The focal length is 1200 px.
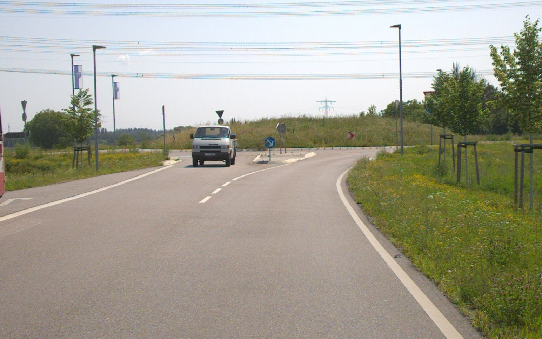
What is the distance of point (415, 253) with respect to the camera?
50.4 feet

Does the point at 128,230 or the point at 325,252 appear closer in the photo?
the point at 325,252

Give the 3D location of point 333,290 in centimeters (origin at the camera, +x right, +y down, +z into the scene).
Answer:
(59, 115, 1156)

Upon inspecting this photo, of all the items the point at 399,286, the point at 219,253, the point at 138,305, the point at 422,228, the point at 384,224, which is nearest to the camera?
the point at 138,305

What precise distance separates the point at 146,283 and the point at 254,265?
1995 mm

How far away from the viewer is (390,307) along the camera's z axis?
1046cm

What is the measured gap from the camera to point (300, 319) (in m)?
9.77

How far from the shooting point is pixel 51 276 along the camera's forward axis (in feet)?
41.6

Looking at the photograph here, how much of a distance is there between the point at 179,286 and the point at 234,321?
2.22 metres

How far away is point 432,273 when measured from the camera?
13154 millimetres

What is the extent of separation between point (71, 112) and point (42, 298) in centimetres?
4422

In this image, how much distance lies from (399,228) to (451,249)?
4.69 meters

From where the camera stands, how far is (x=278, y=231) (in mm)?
18782

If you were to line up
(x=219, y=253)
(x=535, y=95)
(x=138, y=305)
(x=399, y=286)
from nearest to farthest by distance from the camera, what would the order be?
1. (x=138, y=305)
2. (x=399, y=286)
3. (x=219, y=253)
4. (x=535, y=95)

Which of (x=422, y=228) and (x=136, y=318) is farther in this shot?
(x=422, y=228)

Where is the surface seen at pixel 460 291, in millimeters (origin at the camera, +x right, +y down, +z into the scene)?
(1797, 1147, 11414)

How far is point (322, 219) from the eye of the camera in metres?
21.2

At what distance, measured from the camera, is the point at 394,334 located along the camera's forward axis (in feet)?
29.4

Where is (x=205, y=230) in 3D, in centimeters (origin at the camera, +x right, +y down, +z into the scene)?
(-101, 94, 1873)

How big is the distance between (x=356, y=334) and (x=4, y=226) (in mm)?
11852

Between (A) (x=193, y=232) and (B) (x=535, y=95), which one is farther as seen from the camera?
(B) (x=535, y=95)

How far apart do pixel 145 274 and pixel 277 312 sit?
9.86ft

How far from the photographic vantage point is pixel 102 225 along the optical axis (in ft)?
64.0
